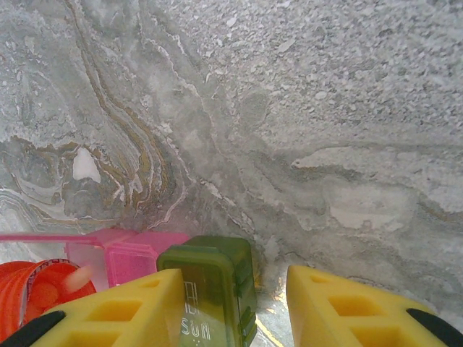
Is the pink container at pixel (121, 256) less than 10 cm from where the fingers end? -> yes
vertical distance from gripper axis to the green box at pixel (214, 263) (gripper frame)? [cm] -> up 0.9
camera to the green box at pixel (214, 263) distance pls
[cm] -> 8.8
